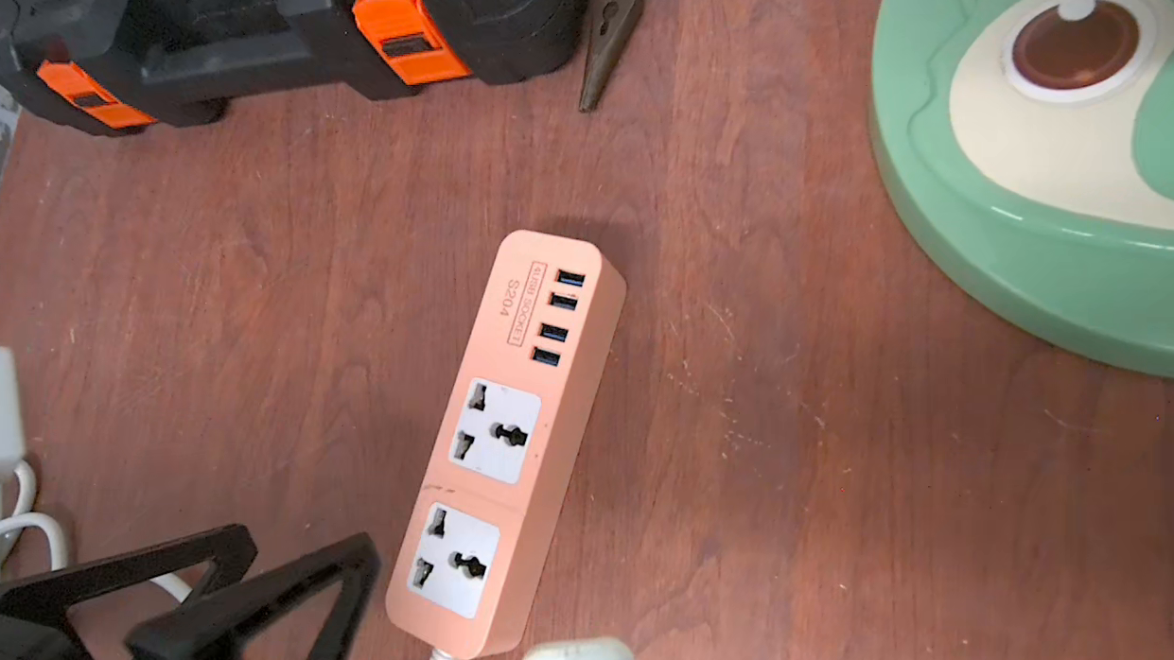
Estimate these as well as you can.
**Question:** need width of the plug located at (534, 356)
Report lengths in cm.
**Answer:** 5.7

**Question:** camera to the plug located at (534, 356) distance pls
Report lengths in cm.
**Answer:** 26.1

